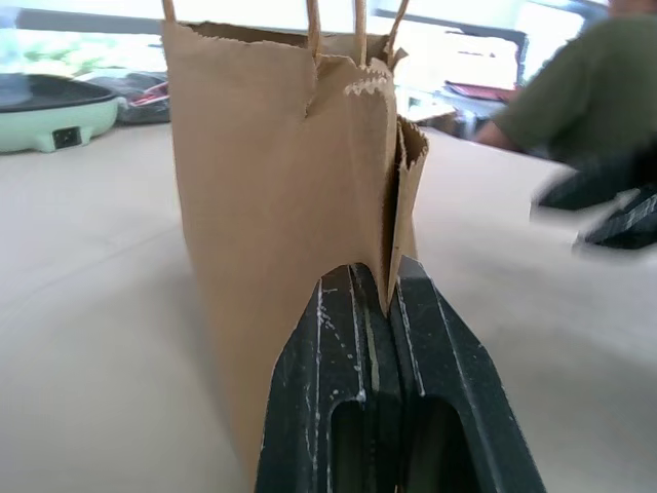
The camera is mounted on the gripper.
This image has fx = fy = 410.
I need the actual distance from the point at column 48, row 257 to the point at column 563, row 118, not the on-screen one. 91.8 centimetres
Estimate the distance between the camera and the point at column 48, row 257. 24.2 centimetres
Where along the depth axis is the point at column 317, row 326, counting from the camera? 6.5 centimetres
Distance of the point at column 566, row 308 from the lens? 26.9 centimetres
Length of the straight line joining the point at column 394, row 327 and the point at column 566, row 308? 25.1 centimetres
